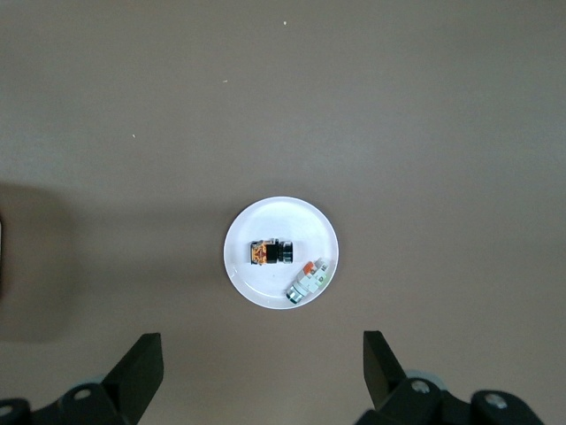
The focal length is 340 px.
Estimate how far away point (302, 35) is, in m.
0.533
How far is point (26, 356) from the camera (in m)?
0.564
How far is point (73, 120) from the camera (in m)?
0.530
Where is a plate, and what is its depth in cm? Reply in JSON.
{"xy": [283, 221], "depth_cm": 56.0}
